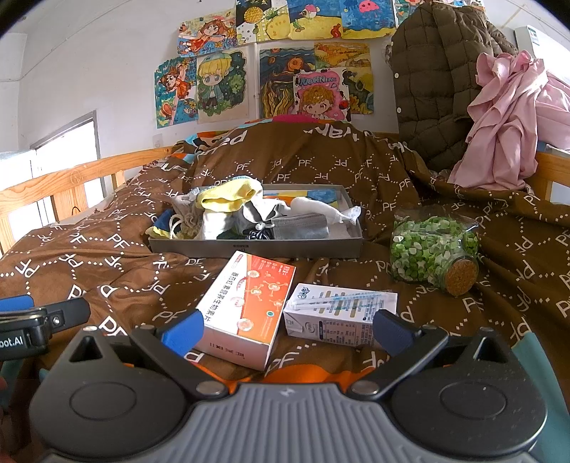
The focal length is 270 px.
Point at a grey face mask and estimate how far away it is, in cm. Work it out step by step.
Position in the image: (299, 226)
Edges: (273, 228), (327, 225)
Size in the image = √((327 - 273)² + (228 - 225)²) = 54 px
Physical size ≈ 8.8 cm
Depth = focal length · physical size / size in the image = 270 · 8.8 / 54 = 44.0 cm
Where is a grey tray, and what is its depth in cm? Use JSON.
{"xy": [257, 247], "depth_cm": 40.6}
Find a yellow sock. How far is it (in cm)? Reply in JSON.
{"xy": [228, 196], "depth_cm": 41.1}
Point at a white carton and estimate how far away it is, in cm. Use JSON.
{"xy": [338, 313], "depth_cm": 25.2}
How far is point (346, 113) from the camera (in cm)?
107.6
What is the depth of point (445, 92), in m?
0.625
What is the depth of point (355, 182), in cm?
63.2
